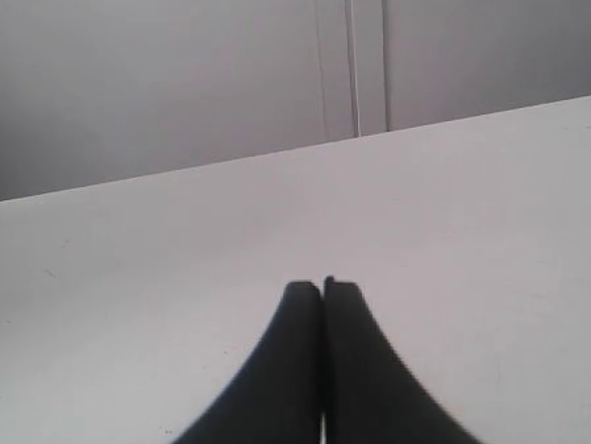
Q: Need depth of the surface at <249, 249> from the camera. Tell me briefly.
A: Maybe 60.4 centimetres.
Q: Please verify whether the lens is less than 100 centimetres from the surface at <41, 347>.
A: yes
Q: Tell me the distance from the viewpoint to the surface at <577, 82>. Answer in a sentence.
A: It's 105.8 centimetres away.
